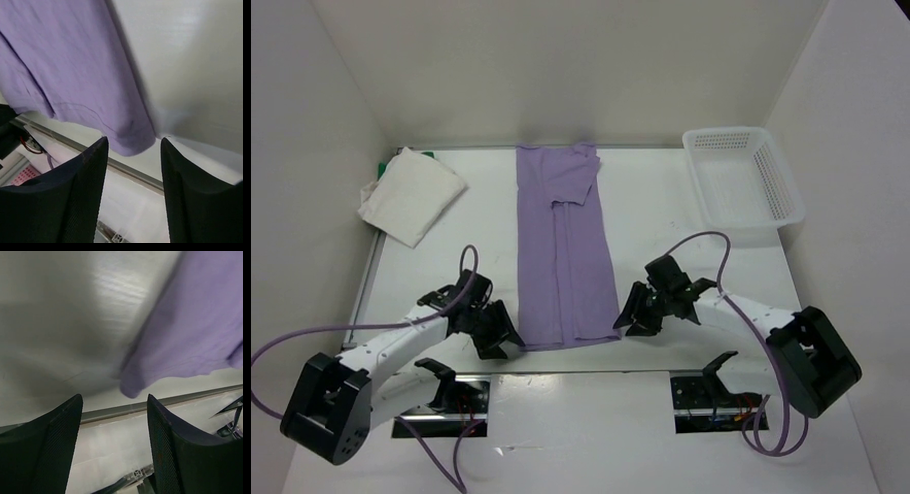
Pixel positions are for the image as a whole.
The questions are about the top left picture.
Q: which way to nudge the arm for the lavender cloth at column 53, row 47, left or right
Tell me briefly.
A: Left, judging by the image.
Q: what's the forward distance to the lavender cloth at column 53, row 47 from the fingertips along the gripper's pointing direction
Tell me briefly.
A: I'd say 57 mm.
